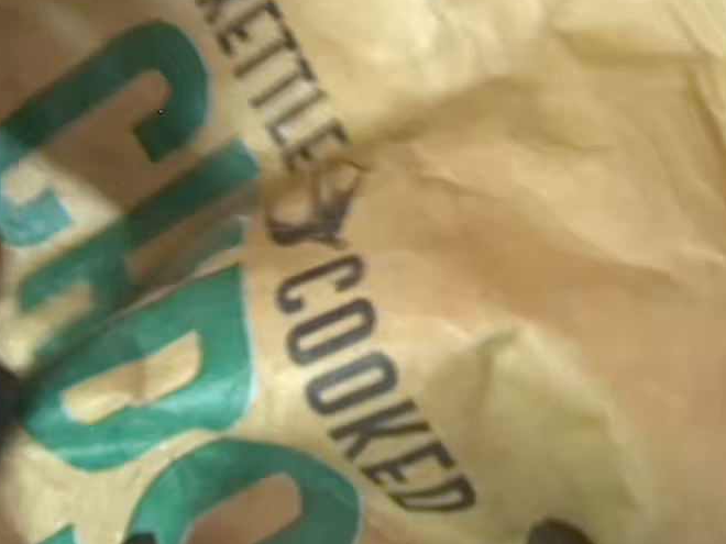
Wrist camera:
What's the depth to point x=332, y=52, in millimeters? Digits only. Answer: 104
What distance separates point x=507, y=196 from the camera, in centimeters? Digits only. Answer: 9.3
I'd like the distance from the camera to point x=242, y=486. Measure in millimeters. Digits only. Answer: 98
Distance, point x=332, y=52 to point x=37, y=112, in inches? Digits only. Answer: 2.0
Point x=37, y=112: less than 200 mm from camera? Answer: Yes.
